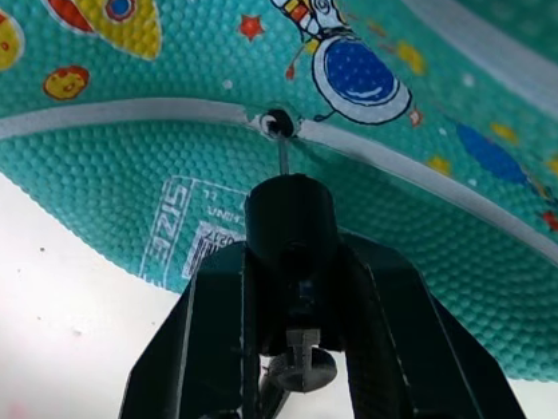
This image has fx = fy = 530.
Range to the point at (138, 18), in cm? Its depth is about 9.7 centimeters.
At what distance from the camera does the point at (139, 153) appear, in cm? It's roughly 11.1 centimeters from the lens.
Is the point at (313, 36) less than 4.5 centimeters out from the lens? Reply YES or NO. NO
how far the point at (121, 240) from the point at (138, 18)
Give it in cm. They're about 4.7 centimeters apart.
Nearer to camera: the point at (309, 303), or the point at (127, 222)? The point at (309, 303) sits closer.
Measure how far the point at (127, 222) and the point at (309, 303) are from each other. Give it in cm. My estimate is 4.8 centimeters.
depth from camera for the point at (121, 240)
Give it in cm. It's roughly 11.4 centimeters from the lens.
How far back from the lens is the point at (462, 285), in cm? 10.4 centimeters.
